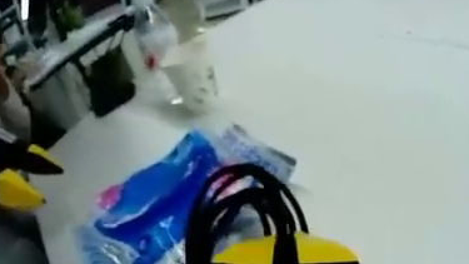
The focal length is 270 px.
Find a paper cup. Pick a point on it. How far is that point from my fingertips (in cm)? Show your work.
Where the fingertips would meet: at (297, 225), depth ~ 12.8 cm
Paper cup: at (186, 66), depth ~ 29.6 cm
Ahead = object depth - fingertip depth = 29.6 - 12.8 = 16.8 cm
Right of the fingertips ~ -11.6 cm
Down from the fingertips ~ -11.4 cm
Straight-line distance = sqrt(ahead**2 + right**2 + down**2) = sqrt(16.8**2 + (-11.6)**2 + (-11.4)**2) = 23.4 cm
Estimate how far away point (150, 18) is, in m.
0.32
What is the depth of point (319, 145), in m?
0.25
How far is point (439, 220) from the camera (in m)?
0.16
